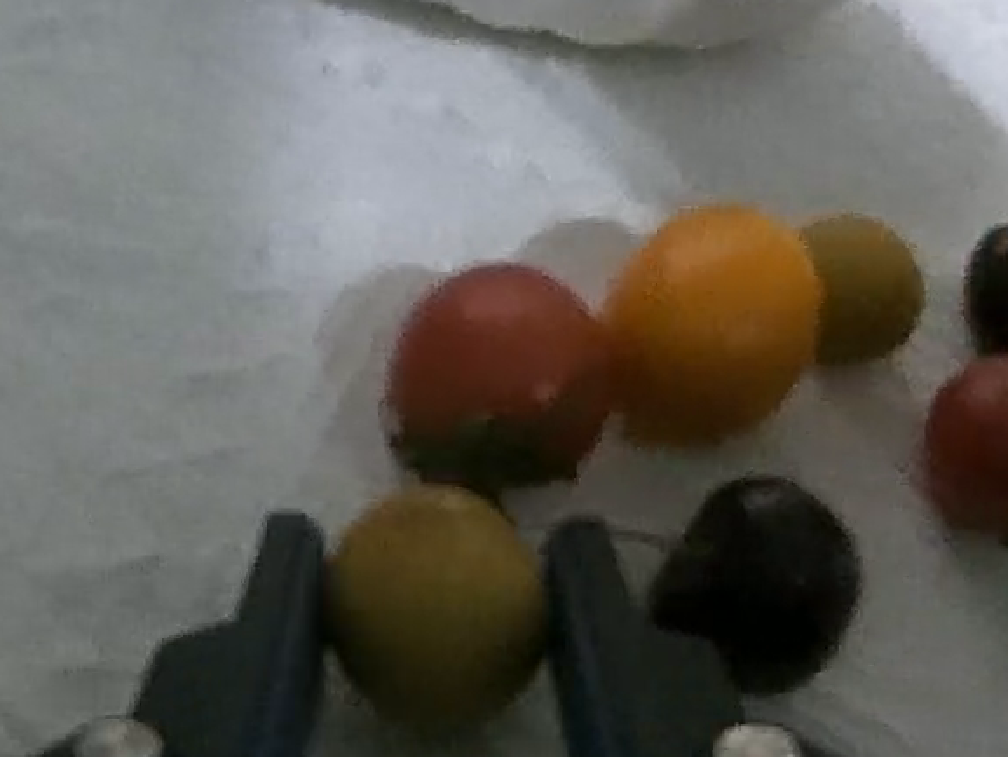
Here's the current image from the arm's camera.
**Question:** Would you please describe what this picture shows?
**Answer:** A dark two-jawed gripper reaches in over a pale surface scattered with small, round, tomato-like objects in red, orange, olive-green and near-black.

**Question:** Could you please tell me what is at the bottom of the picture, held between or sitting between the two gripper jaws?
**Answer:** A round, olive-green tomato-like object.

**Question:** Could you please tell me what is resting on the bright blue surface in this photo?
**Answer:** The surface is actually whitish-grey rather than bright blue, and several small round tomato-like objects are resting on it.

**Question:** how wide is the yellow-green tomato at (436, 630), more than 1 cm?
**Answer:** Yes.

